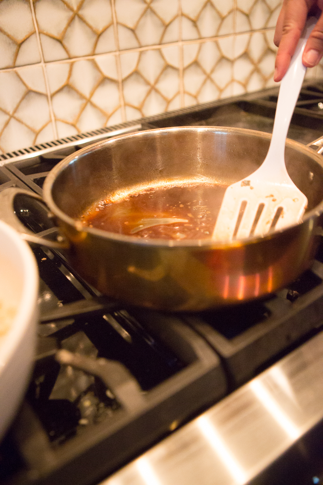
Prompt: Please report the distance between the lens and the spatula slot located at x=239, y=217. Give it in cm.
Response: 53.2cm

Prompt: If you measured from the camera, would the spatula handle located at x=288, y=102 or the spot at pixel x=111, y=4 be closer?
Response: the spatula handle located at x=288, y=102

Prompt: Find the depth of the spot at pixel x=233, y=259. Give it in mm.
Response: 407mm

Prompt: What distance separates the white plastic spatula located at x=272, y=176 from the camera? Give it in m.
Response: 0.561m

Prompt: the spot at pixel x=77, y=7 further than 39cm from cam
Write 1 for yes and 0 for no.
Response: 1

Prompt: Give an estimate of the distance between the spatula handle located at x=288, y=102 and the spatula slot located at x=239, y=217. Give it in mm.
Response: 143mm

